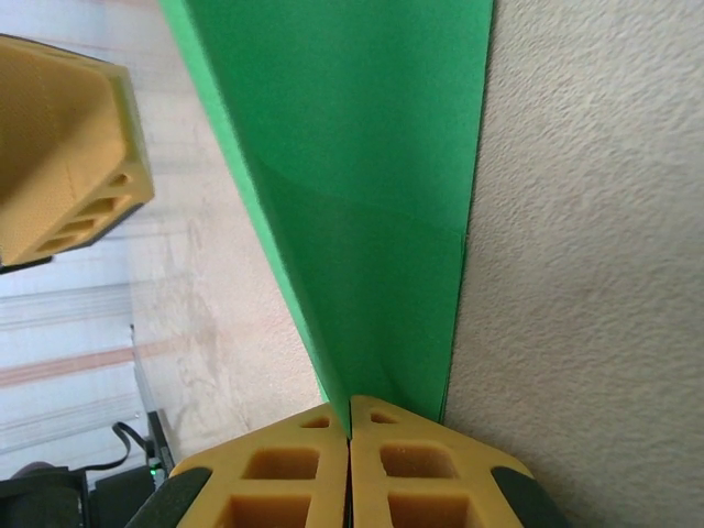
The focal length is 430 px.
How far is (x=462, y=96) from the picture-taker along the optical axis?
0.068m

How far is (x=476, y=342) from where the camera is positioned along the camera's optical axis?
2.91 inches

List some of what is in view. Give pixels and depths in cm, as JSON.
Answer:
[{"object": "paper", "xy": [363, 198], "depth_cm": 8.0}]

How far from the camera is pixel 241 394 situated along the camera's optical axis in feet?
0.647

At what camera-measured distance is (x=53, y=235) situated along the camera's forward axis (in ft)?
0.339

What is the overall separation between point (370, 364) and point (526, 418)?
0.104ft

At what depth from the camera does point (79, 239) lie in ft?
0.382

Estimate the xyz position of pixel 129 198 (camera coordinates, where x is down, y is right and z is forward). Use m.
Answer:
(-0.015, -0.053, 0.104)

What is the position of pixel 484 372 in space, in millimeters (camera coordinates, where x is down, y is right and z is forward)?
(19, 23, 73)

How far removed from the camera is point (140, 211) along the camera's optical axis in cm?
43.3

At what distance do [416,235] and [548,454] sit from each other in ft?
0.133

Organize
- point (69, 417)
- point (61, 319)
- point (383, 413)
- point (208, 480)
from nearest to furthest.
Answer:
point (208, 480) → point (383, 413) → point (61, 319) → point (69, 417)

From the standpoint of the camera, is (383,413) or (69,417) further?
(69,417)

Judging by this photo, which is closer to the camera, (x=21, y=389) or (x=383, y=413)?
(x=383, y=413)

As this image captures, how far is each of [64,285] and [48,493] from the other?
1.074 ft

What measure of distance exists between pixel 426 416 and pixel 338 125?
58mm

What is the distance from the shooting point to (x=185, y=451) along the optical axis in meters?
0.358

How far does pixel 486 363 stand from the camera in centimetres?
7.3
